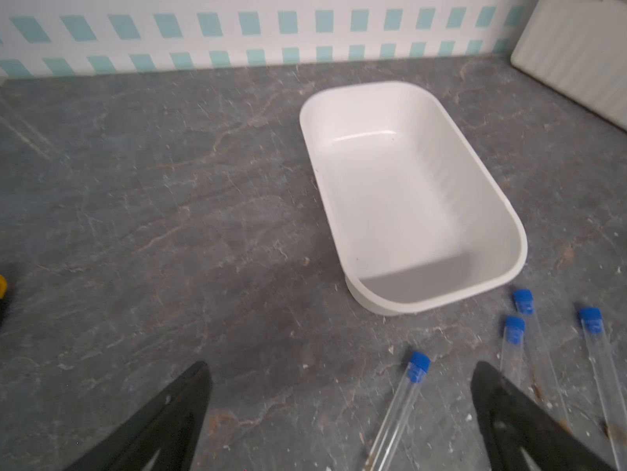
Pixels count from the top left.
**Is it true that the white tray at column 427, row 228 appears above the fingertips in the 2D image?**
Yes.

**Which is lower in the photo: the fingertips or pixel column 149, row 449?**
In the photo, pixel column 149, row 449 appears lower than the fingertips.

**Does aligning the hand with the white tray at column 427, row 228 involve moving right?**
Yes.

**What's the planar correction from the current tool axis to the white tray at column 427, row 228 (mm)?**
The gripper should go 100 mm right and 43 mm down.

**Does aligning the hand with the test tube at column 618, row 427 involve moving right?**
Yes.

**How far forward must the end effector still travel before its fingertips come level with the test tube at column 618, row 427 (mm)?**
Something like 60 mm.

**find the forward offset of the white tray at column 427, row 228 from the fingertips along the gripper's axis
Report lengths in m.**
Still 0.199 m.

